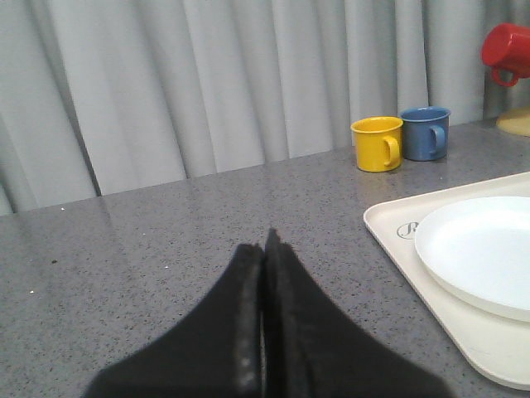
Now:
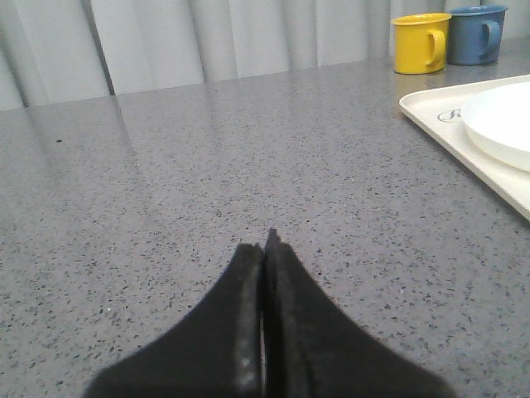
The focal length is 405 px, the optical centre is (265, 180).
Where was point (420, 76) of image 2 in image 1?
[380, 175]
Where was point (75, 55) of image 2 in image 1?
[62, 161]
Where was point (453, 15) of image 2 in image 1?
[404, 120]
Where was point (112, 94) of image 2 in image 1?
[98, 195]
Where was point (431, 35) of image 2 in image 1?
[386, 141]
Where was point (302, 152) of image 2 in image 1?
hidden
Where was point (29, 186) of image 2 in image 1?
[32, 323]
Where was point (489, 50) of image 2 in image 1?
[438, 150]
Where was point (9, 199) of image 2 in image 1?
[15, 340]
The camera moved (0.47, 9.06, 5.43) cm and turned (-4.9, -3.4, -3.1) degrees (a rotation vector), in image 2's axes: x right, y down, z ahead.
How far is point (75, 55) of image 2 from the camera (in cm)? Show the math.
In image 1: (62, 161)
Lens distortion: small
Corrected for the turn = (62, 161) rotated by (4.9, 3.4, 3.1) degrees = (92, 117)
Parallax in y = 117 − 55 = 62 px
Pixels from centre = 117 − 180 = -63 px
Depth = (focal length × move down − pixels from centre × move ahead) ÷ parallax = (405 × 9.06 − (-63) × 5.43) ÷ 62 = (3669.3 − (-342.09)) ÷ 62 = 4011.39 ÷ 62 = 64.7 cm
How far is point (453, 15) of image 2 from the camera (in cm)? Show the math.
In image 1: (404, 120)
Lens distortion: small
Corrected for the turn = (404, 120) rotated by (4.9, 3.4, 3.1) degrees = (438, 91)
Parallax in y = 91 − 15 = 76 px
Pixels from centre = 91 − 180 = -89 px
Depth = (focal length × move down − pixels from centre × move ahead) ÷ parallax = (405 × 9.06 − (-89) × 5.43) ÷ 76 = (3669.3 − (-483.27)) ÷ 76 = 4152.57 ÷ 76 = 54.6 cm
